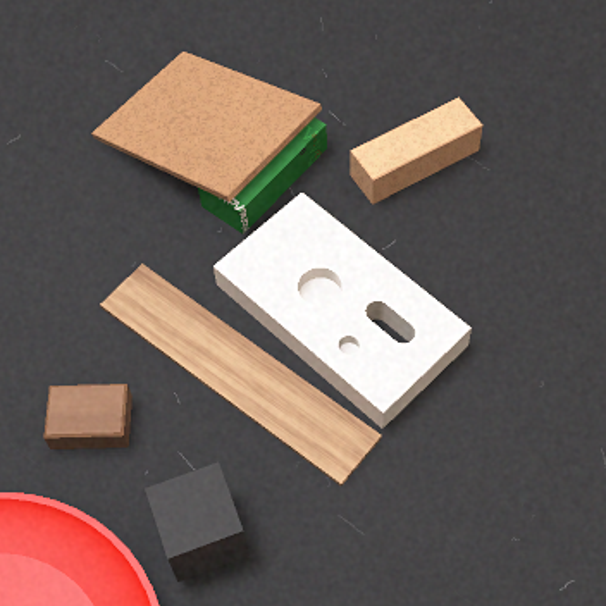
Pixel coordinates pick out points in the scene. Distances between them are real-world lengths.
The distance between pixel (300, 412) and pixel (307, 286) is 7.1 cm.
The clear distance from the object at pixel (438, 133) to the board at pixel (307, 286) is 3.0 cm.
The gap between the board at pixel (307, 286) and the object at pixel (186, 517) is 7.7 cm.
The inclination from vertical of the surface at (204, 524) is 90 deg.
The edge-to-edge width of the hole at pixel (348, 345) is 1.1 cm.
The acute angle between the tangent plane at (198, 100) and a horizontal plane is 15 deg.
